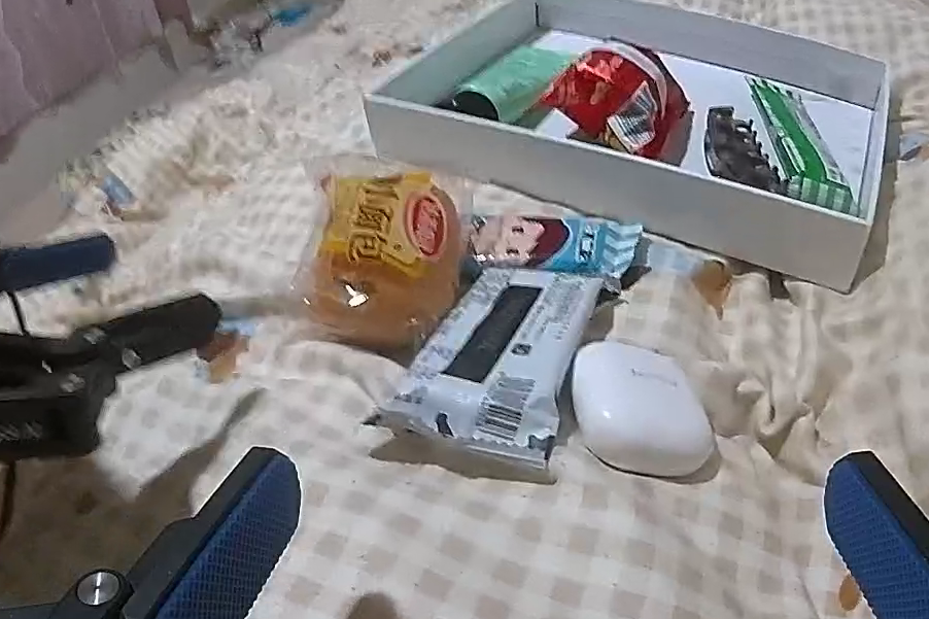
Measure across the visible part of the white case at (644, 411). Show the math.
Physical size ≈ 4.4 cm
Endpoints: (570, 394), (711, 428)
Size in pixels = √((711 - 570)² + (428 - 394)²) = 145 px
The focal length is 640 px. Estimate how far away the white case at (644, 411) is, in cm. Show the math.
Distance from the camera = focal length × physical size / size in pixels = 640 × 4.4 / 145 = 19.4 cm
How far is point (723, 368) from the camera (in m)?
0.217
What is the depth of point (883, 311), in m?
0.223
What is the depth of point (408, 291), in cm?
21.5
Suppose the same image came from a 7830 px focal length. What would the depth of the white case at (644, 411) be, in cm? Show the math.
Distance from the camera = focal length × physical size / size in pixels = 7830 × 4.4 / 145 = 237.6 cm
